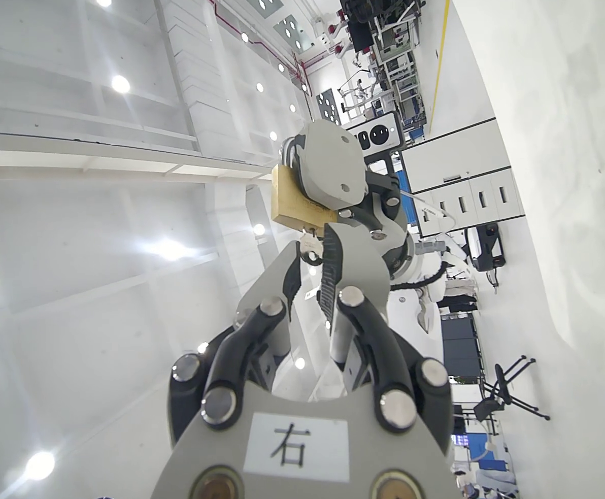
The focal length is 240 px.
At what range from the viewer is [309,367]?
5.107 m

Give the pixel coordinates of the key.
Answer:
(309,245)

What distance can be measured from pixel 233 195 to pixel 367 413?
4579 mm

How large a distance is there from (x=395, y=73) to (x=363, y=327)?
6.526 meters

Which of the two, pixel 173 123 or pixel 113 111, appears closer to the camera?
pixel 113 111

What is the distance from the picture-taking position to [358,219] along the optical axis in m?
0.161

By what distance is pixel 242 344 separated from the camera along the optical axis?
0.074m

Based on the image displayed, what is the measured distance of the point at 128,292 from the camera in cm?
297.0

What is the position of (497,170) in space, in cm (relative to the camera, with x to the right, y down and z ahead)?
(145.7, -58.6, 174.2)

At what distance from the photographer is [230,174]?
13.377ft

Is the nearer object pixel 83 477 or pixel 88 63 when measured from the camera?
pixel 83 477

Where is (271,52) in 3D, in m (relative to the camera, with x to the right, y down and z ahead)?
(-0.749, -4.996, 5.804)

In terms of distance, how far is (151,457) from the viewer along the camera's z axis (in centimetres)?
281.3

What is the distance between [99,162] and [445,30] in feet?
14.228

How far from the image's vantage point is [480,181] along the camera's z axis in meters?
1.792

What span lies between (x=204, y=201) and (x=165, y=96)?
183.4 cm

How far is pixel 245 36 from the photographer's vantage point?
5.154 m
